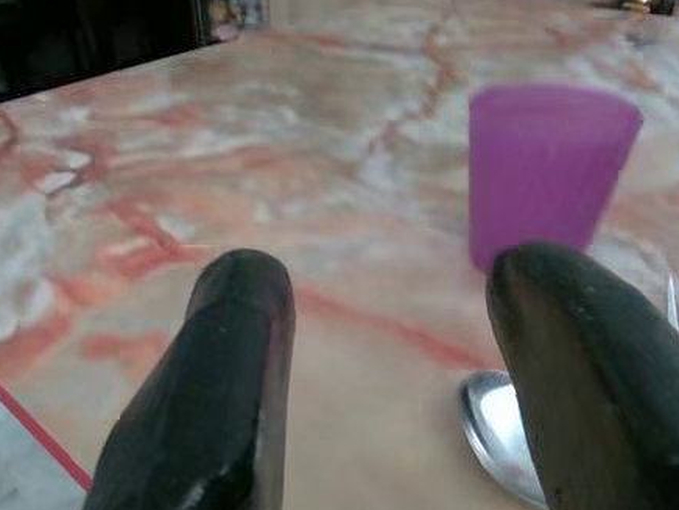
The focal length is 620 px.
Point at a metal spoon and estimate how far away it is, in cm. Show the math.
Position in the image: (494, 426)
Edge pixels: (479, 373), (513, 493)
Apparent size = √((513 - 479)² + (493 - 373)²) = 125 px
Physical size ≈ 4.4 cm
Depth = focal length × physical size / apparent size = 620 × 4.4 / 125 = 21.8 cm
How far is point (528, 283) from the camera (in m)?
0.087
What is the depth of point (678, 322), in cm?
28.4
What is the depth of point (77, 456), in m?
0.228
